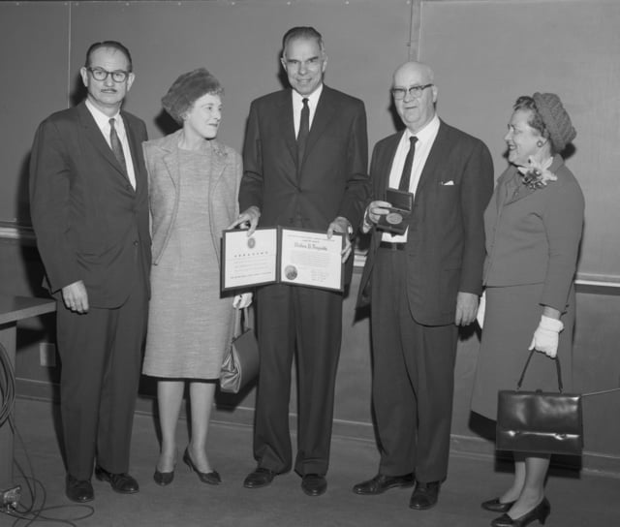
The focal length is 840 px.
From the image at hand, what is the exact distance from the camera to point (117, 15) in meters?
5.18

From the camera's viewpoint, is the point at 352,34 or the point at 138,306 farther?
the point at 352,34

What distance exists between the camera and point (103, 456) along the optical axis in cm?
411

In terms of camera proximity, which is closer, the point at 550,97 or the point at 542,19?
the point at 550,97

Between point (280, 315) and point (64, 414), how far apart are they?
1129 millimetres

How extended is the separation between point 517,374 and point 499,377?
0.09m

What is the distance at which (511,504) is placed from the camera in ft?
13.1

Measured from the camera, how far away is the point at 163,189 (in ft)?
13.1

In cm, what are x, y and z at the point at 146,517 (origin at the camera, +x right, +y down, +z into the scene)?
(-74, 116, 381)

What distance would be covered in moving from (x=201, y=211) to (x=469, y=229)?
4.17 feet

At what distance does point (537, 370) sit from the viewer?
3.64 m

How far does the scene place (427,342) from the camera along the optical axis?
13.0 feet

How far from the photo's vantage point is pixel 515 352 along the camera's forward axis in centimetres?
368

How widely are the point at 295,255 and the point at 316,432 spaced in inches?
35.9

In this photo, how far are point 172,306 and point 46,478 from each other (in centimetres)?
112

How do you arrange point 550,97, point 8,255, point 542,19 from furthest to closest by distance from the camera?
point 8,255 > point 542,19 > point 550,97

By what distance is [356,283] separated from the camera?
5.07m

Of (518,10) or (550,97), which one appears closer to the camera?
(550,97)

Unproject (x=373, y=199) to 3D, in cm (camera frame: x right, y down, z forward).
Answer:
(31, -32, 413)

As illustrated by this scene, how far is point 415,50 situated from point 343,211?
1224 mm

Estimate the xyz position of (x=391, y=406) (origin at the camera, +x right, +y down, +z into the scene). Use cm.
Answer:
(41, 71, 414)

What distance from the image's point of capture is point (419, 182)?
390 cm

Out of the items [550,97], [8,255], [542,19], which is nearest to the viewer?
[550,97]
